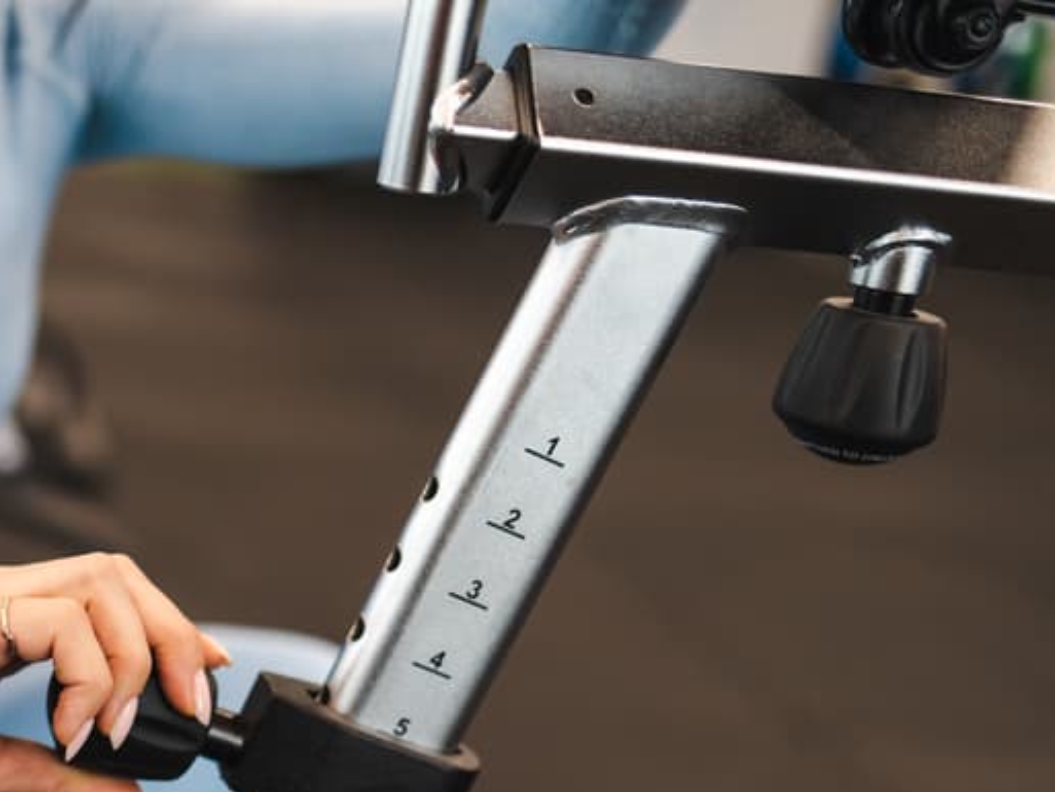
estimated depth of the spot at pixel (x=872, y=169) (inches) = 42.5
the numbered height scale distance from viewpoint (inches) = 43.3
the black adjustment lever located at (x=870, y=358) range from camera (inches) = 42.5
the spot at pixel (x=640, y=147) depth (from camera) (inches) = 41.9
